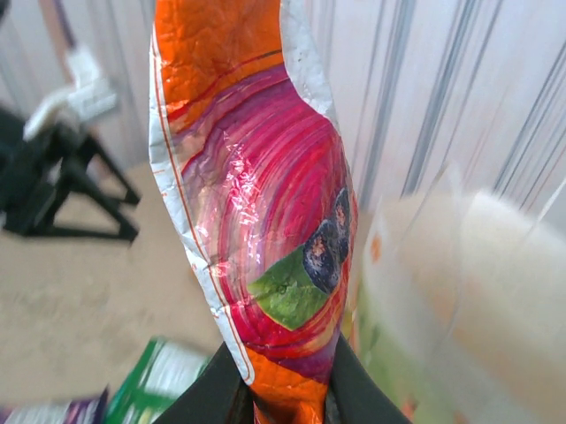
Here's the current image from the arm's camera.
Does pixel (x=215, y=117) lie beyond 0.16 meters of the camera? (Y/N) N
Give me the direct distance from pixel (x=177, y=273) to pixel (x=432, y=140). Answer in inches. 19.2 inches
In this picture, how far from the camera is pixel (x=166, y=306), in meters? 0.539 meters
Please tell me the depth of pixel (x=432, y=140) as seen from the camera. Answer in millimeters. 584 millimeters
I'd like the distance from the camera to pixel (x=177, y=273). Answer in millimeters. 593 millimeters
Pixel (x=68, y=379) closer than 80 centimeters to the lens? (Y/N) Y
